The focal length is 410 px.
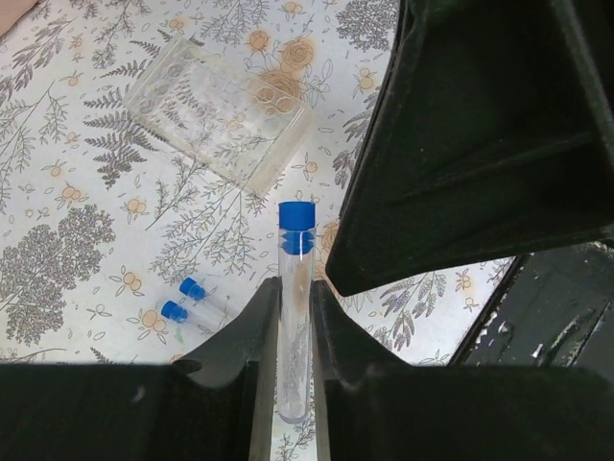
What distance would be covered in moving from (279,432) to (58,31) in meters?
0.411

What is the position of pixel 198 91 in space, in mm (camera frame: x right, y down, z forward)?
(-95, -121, 360)

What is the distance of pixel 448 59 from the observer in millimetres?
97

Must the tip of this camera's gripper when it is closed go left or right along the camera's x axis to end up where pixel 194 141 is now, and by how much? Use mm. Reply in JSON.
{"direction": "left", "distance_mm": 92}

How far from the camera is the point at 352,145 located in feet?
1.112

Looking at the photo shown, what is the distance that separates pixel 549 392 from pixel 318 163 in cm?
31.2

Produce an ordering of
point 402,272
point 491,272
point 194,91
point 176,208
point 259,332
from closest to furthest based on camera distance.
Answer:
point 259,332 < point 402,272 < point 491,272 < point 176,208 < point 194,91

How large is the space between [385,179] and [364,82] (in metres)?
0.268

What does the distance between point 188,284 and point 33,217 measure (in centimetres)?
15.4

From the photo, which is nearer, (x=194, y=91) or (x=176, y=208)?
(x=176, y=208)

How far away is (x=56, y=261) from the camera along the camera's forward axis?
0.330 meters

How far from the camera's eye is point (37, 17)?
395mm

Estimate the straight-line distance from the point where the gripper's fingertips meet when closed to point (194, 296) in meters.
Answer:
0.180

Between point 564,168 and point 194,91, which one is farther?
point 194,91

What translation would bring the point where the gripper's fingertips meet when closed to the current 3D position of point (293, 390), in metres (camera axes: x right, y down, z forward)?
(-0.002, 0.039, 0.003)

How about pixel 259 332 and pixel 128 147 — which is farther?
pixel 128 147

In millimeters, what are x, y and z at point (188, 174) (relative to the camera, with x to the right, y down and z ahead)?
(-99, -47, 343)

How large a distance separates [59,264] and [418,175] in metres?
0.321

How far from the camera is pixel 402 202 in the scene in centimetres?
11.4

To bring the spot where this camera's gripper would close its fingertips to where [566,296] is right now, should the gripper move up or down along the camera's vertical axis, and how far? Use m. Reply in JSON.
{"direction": "down", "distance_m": 0.027}

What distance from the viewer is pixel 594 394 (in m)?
0.032

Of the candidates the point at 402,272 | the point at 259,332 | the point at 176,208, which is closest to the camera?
the point at 259,332

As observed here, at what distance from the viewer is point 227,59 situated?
0.368 metres

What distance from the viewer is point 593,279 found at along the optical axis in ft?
0.968

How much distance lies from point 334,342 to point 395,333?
0.225 meters

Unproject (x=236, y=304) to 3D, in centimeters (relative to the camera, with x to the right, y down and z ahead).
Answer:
(-5.3, 5.6, 31.2)

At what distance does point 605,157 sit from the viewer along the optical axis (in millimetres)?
85
